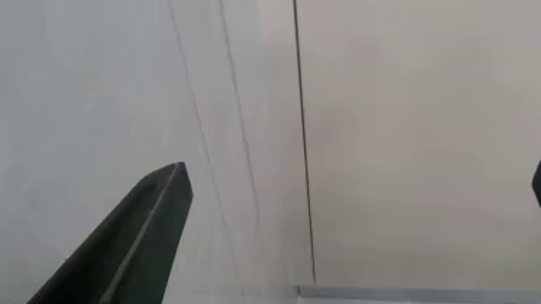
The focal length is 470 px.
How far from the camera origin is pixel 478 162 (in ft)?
1.598

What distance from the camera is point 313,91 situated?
0.466m

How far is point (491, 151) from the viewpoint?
1.560ft

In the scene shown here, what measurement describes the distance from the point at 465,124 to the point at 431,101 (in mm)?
47

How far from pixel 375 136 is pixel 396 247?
178 mm

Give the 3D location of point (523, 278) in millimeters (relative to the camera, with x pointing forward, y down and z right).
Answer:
(595, 173, 346)

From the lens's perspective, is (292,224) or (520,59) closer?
(520,59)

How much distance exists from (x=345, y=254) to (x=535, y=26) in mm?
350

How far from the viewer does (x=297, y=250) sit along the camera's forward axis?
0.611m

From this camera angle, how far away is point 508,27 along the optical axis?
15.61 inches

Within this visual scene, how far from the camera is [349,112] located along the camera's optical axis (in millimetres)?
475

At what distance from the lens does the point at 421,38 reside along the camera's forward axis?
41.5cm

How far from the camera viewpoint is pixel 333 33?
1.400ft

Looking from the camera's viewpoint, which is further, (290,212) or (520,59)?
(290,212)

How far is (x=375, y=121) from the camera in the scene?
18.71 inches

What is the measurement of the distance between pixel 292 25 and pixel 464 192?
0.884 ft

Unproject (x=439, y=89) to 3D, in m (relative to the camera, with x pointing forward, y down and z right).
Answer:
(0.442, -0.060, 0.163)

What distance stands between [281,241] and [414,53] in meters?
0.287

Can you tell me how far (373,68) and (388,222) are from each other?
209mm

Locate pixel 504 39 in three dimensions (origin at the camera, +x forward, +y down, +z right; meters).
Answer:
(0.403, -0.100, 0.207)
